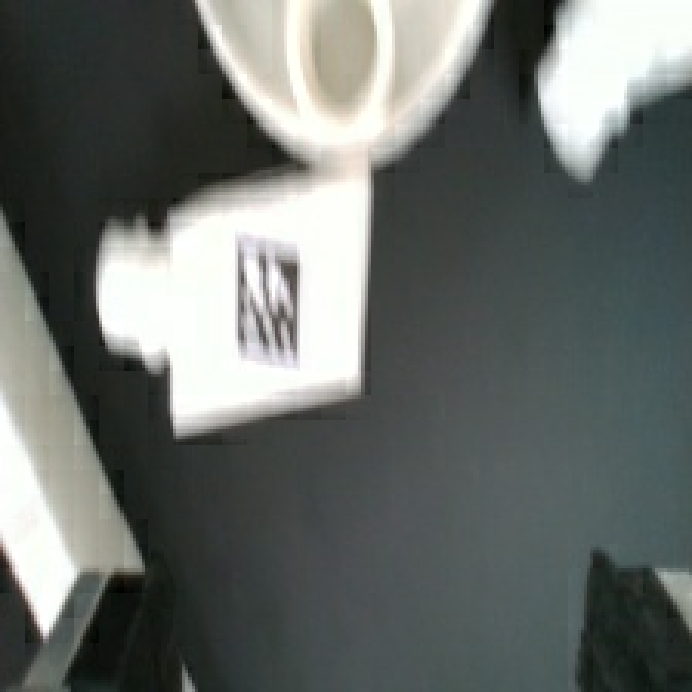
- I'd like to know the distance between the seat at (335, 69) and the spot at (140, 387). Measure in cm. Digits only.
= 10.7
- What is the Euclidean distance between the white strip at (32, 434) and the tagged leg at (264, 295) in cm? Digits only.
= 9.3
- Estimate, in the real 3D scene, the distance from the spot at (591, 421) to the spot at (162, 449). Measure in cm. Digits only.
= 17.3
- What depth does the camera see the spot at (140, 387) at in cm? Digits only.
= 19.9
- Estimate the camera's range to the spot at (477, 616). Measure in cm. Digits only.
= 20.7
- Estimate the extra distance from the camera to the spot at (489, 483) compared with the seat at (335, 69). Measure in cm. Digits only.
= 3.1
